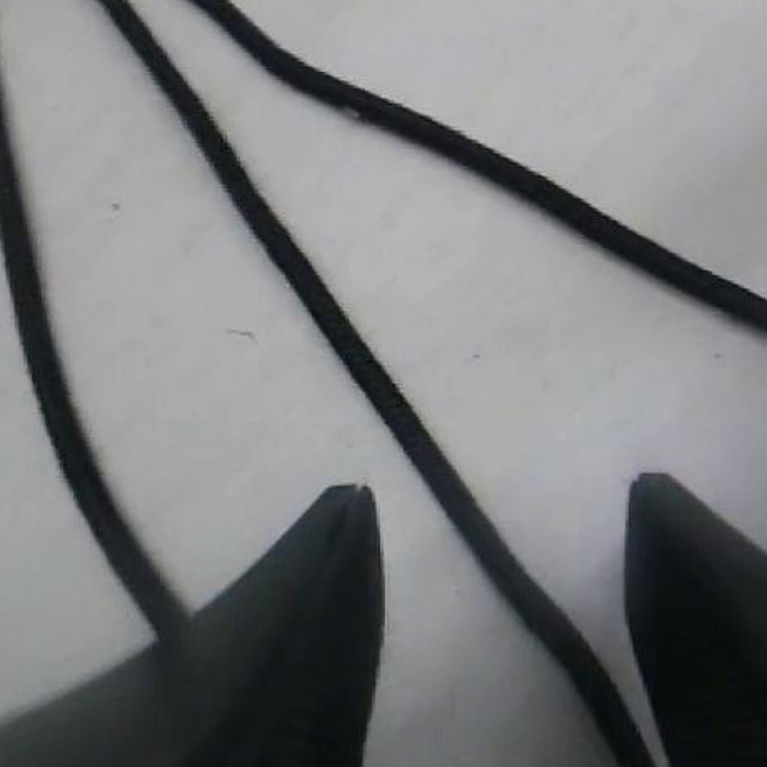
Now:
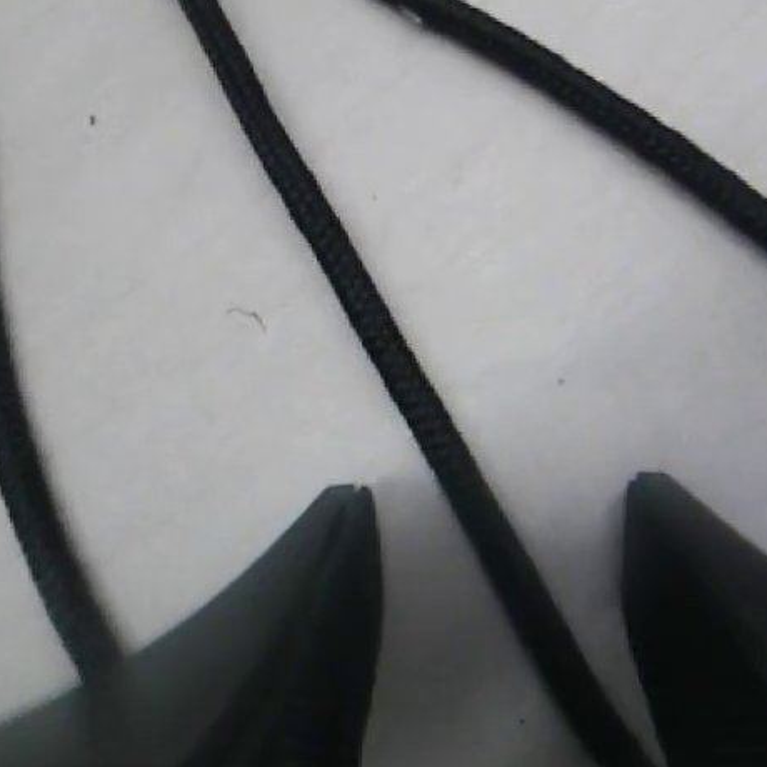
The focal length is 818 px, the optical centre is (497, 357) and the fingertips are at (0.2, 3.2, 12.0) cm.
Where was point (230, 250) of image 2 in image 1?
[227, 290]
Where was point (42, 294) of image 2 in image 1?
[84, 334]
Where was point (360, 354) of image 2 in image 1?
[336, 360]
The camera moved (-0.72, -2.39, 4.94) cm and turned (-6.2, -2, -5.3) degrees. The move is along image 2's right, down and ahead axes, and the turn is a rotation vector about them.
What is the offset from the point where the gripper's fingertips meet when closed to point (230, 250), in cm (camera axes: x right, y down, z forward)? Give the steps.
Same point in image 1: (227, 290)
Lens distortion: small
Corrected for the turn = (227, 290) rotated by (6.2, 2, 5.3) degrees = (266, 177)
Parallax in y = 177 - 250 = -73 px
Pixels from centre = 177 - 357 = -180 px
Depth = (focal length * move down - pixels from centre * move ahead) / parallax = (818 * (-2.39) - (-180) * 4.94) / (-73) = (-1955.02 - (-889.2)) / (-73) = -1065.82 / (-73) = 14.6 cm
Right of the camera = (x - centre x) * depth / focal length = (230 - 497) * 14.6 / 818 = -4.8 cm
Down from the camera = (y - centre y) * depth / focal length = (250 - 357) * 14.6 / 818 = -1.9 cm
Offset = (right, down, depth) - fingertips = (-4.8, -1.9, 14.6) - (0.2, 3.2, 12.0) = (-5.0, -5.1, 2.6) cm
If I closed now, would that point be between the fingertips? no
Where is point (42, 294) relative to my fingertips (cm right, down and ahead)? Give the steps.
Same point in image 1: (84, 334)
Lens distortion: small
Corrected for the turn = (84, 334) rotated by (6.2, 2, 5.3) degrees = (123, 209)
Parallax in y = 209 - 294 = -85 px
Pixels from centre = 209 - 357 = -148 px
Depth = (focal length * move down - pixels from centre * move ahead) / parallax = (818 * (-2.39) - (-148) * 4.94) / (-85) = (-1955.02 - (-731.12)) / (-85) = -1223.9 / (-85) = 14.4 cm
Right of the camera = (x - centre x) * depth / focal length = (42 - 497) * 14.4 / 818 = -8.0 cm
Down from the camera = (y - centre y) * depth / focal length = (294 - 357) * 14.4 / 818 = -1.1 cm
Offset = (right, down, depth) - fingertips = (-8.0, -1.1, 14.4) - (0.2, 3.2, 12.0) = (-8.2, -4.3, 2.4) cm
If I closed now, would that point be between the fingertips? no
